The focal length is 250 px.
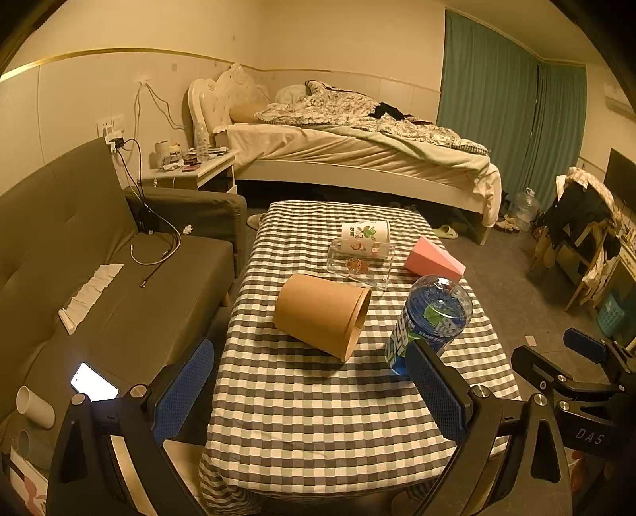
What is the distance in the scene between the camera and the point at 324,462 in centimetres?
18.1

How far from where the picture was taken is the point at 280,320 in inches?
10.38

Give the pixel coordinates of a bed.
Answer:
(357, 151)

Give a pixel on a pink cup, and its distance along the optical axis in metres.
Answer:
(434,260), 0.359 metres

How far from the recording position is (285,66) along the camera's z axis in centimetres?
205.9

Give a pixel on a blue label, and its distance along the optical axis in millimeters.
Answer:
(431, 322), 205 millimeters

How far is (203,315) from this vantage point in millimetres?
666

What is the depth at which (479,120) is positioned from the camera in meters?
2.100

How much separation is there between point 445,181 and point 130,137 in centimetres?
180.3

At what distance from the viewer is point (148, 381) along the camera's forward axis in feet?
1.358

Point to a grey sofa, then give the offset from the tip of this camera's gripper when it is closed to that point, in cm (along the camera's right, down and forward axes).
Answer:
(159,311), offset (-40.3, 7.2, 43.4)

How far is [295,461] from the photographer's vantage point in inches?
7.13

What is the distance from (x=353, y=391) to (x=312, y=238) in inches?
11.85

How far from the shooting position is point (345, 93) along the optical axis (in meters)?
1.668

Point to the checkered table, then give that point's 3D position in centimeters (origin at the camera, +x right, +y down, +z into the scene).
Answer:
[318,416], at (0.9, 14.9, 22.1)

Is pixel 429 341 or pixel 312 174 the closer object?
pixel 429 341

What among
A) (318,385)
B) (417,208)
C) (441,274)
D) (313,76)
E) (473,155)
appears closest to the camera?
(318,385)

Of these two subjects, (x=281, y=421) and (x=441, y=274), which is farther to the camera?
(x=441, y=274)

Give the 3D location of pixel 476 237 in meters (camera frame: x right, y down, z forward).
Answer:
(1.306, -0.270, 1.582)

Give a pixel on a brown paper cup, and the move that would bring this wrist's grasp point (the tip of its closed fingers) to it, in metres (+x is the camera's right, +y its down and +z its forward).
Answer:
(323,313), offset (0.014, 0.007, 0.111)

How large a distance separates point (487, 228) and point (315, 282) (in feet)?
5.834

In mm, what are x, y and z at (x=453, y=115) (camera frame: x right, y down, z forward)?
(1773, -1924, 2160)

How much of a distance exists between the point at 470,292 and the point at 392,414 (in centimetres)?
27.7
